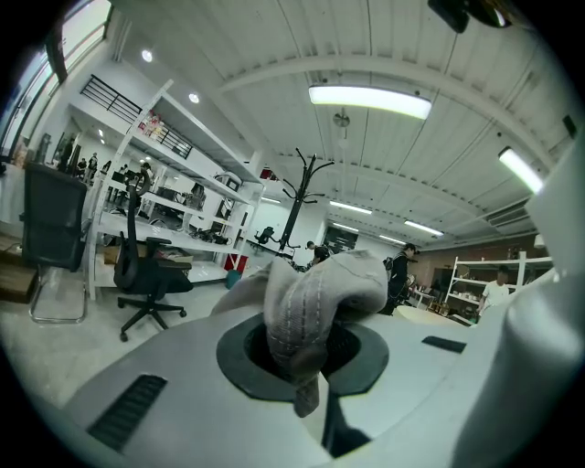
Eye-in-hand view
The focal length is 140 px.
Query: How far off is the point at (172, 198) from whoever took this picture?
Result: 421.6cm.
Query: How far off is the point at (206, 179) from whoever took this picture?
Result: 137.7cm.
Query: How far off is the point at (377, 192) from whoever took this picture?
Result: 293.3cm.
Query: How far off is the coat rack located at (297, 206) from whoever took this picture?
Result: 90.4cm.
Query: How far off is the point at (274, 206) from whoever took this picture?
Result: 558.6cm.
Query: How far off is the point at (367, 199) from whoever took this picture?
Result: 348.3cm.
